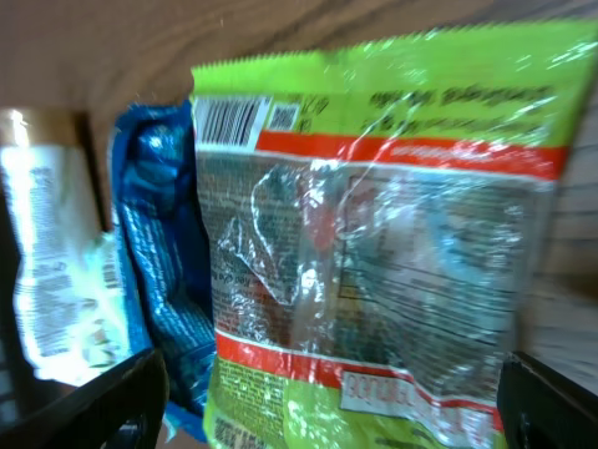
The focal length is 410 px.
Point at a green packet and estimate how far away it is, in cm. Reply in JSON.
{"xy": [381, 147], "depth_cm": 12.5}
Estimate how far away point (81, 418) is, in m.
0.064
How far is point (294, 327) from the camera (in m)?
0.142
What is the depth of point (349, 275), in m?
0.136
